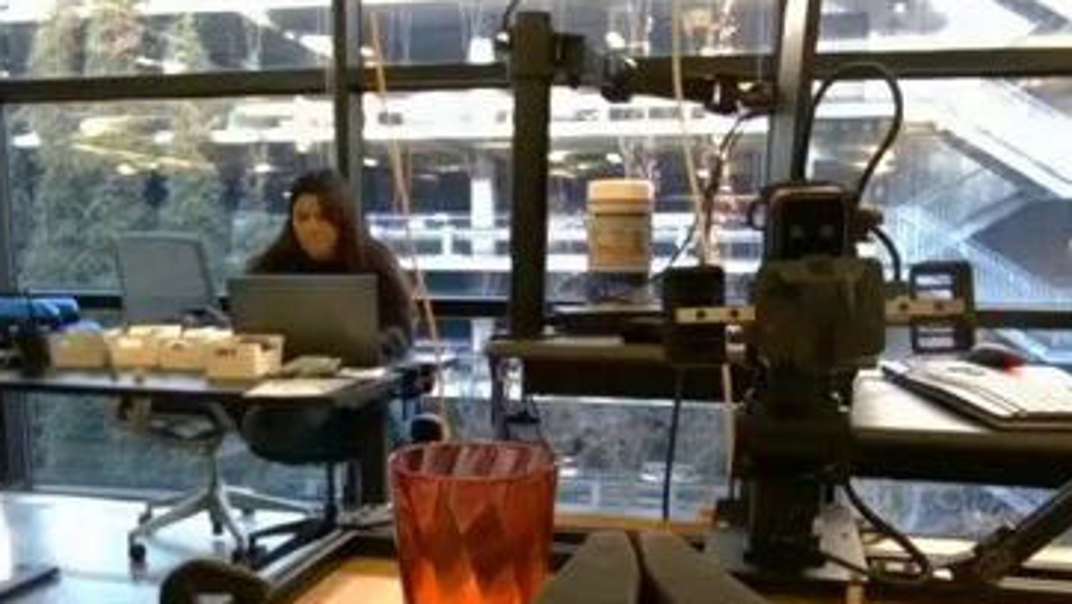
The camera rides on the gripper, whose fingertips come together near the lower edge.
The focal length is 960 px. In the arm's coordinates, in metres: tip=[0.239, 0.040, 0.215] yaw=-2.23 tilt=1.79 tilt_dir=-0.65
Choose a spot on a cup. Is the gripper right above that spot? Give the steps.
Cup: pixel (475, 487)
Where the gripper would land: below the picture
Error right in the picture ≈ -0.042 m
Error up in the picture ≈ 0.370 m
Picture right, in the arm's axes = (cos(yaw), sin(yaw)) = (cos(-2.23), sin(-2.23)) = (-0.612, -0.790)
Picture up, in the arm's axes = (-sin(yaw), cos(yaw)) = (0.790, -0.612)
Move = error right · picture right + error up · picture up = -0.042 · (-0.612, -0.790) + 0.370 · (0.790, -0.612) = (0.318, -0.193) m
New position = tip + move = (0.239, 0.040) + (0.318, -0.193) = (0.557, -0.153) m
Length of the move = √(0.318² + (-0.193)²) = 0.372 m
Lined up (within 0.02 m)? 0.372 ≥ 0.02, so no
